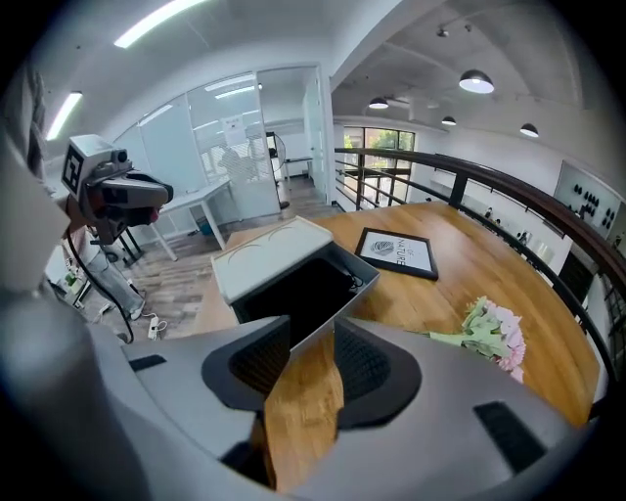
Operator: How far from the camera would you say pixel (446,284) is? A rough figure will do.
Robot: Its depth is about 259mm.
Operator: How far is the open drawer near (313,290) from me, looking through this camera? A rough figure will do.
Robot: It's roughly 277mm from the lens.
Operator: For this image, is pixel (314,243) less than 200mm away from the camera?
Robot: no
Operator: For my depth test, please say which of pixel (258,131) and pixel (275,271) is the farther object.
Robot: Farther: pixel (258,131)
